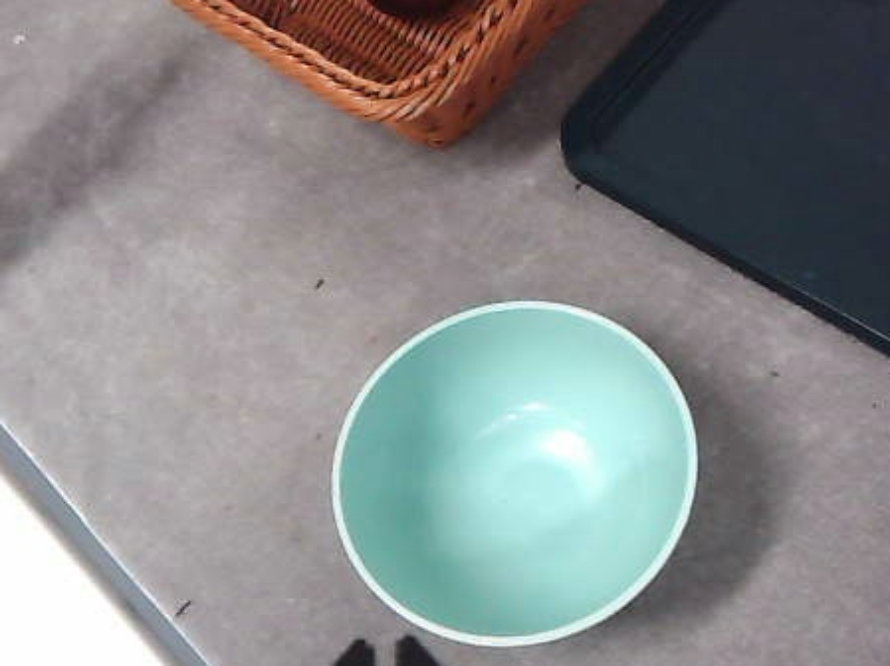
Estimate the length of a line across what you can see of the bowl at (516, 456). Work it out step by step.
Real size: about 12.5 cm
Edges: (333, 473), (696, 473)
Size in pixels = 696 - 333 = 363 px
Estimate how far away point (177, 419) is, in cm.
41.0
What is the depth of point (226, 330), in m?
0.42
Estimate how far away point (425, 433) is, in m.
0.35
